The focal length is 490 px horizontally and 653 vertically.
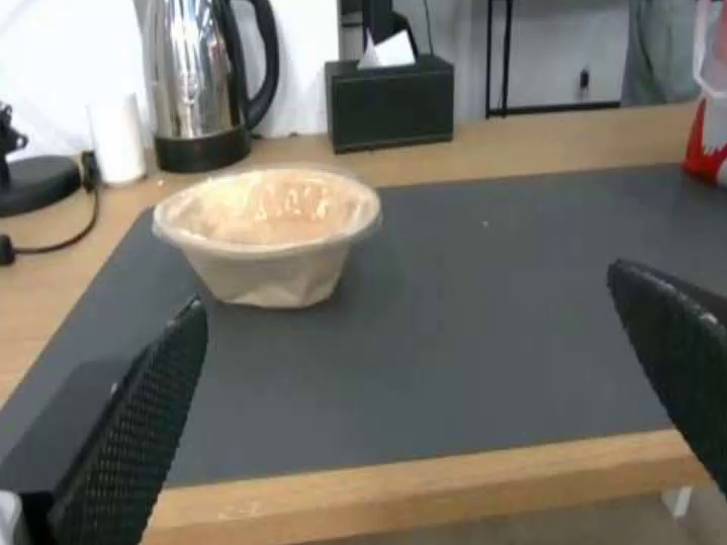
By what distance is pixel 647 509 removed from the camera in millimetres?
1273

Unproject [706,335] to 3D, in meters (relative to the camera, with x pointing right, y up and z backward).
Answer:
(0.064, -0.009, -0.092)

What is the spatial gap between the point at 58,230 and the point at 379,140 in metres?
0.456

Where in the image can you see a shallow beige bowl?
(269, 230)

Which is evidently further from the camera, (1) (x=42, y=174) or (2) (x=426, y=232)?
(1) (x=42, y=174)

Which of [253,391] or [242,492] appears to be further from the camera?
[253,391]

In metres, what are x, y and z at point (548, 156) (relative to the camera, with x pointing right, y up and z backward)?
(0.272, 0.128, -0.720)

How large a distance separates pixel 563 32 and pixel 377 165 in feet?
9.207

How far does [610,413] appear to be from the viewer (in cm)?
32.7

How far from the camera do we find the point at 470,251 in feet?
1.668

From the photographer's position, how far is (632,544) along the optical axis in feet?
3.953

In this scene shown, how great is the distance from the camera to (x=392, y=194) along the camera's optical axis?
0.631 m

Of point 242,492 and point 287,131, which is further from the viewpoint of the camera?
point 287,131

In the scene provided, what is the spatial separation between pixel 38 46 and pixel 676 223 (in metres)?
0.957

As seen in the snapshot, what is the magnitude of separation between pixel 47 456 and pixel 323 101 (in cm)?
83.2

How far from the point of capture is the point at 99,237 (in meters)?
0.571

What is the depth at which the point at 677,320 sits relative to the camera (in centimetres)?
9.9

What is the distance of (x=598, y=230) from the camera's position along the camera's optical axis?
532 millimetres
